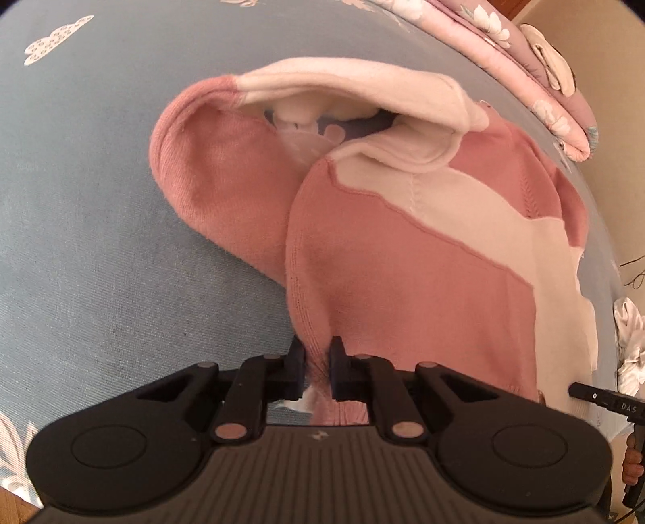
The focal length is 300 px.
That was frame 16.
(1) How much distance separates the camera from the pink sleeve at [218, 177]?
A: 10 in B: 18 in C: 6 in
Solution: C
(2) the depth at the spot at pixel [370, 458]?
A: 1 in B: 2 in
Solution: B
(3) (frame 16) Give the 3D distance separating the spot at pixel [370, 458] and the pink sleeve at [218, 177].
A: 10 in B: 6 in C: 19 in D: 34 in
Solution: B
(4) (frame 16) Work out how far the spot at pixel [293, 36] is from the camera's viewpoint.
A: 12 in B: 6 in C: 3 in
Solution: A
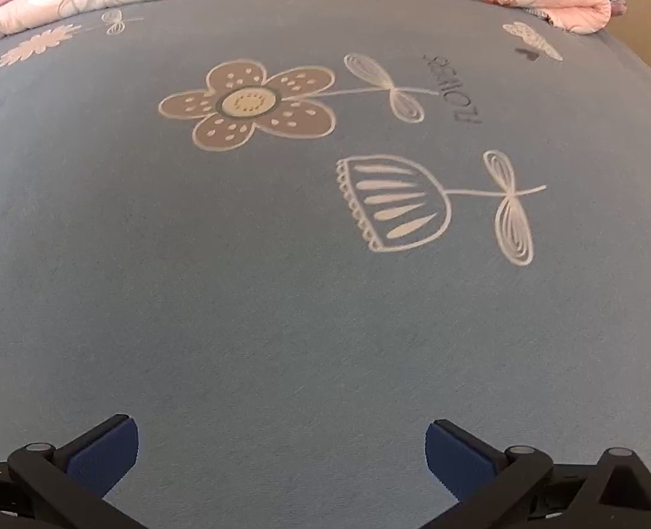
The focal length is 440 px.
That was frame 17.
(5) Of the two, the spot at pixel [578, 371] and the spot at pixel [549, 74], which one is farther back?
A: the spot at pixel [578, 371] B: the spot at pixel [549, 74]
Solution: B
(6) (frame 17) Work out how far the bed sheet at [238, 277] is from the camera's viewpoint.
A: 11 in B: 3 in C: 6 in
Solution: A
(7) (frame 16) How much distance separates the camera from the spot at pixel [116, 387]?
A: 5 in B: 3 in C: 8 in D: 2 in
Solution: A
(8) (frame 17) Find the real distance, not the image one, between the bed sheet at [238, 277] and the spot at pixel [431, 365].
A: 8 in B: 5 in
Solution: B
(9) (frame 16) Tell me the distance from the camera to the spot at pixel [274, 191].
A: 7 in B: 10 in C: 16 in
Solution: A
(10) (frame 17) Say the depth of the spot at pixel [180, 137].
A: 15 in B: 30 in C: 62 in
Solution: A
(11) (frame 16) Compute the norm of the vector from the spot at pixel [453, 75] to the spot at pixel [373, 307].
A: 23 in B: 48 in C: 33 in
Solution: A
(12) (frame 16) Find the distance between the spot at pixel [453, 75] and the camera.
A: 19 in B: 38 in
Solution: A
